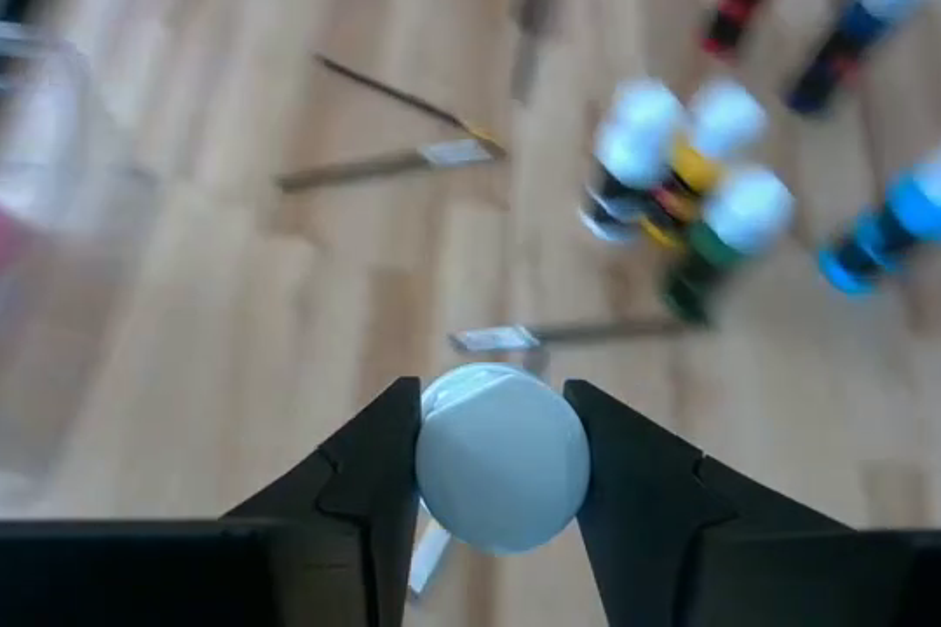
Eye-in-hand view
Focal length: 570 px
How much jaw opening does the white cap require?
2.7 cm
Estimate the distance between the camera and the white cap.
8.6 cm
